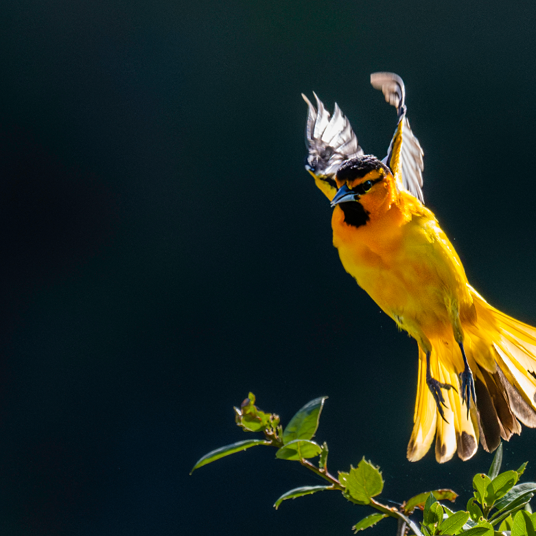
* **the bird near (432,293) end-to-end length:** 220 mm
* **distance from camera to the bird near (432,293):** 515 mm
